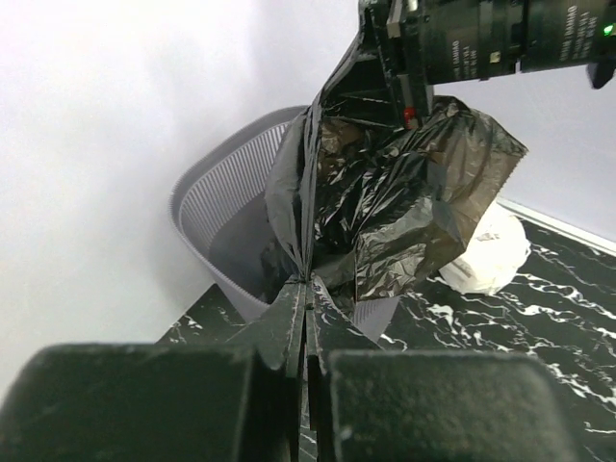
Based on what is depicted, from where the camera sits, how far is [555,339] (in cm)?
56.7

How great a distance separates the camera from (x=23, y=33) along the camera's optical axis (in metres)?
0.30

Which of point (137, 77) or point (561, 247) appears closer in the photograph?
point (137, 77)

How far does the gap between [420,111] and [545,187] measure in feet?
1.94

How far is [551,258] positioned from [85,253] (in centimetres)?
71.8

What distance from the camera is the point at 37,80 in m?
0.32

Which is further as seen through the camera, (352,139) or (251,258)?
(251,258)

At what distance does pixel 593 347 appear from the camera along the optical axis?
0.55 m

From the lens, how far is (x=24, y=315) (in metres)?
0.41

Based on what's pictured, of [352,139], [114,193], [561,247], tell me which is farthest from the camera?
[561,247]

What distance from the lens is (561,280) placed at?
2.044ft

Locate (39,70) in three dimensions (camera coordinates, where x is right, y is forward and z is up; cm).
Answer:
(-23.3, 32.0, 14.1)

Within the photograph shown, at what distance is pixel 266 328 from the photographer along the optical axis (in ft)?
0.29

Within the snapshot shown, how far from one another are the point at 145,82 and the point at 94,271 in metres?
0.24

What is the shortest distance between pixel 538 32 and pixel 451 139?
0.09m

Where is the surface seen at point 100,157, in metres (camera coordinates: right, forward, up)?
(-0.224, 0.400, 0.083)

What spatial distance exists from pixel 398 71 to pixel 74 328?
0.48 m

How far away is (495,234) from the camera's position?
57.6 cm

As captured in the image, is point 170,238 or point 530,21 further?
point 170,238

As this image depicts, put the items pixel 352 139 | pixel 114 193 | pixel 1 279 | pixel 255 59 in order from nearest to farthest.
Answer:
pixel 352 139, pixel 1 279, pixel 114 193, pixel 255 59

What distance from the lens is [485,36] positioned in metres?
0.22

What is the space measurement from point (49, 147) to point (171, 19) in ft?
0.60

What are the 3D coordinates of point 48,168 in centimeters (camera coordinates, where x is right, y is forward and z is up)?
(-25.4, 36.1, 6.4)
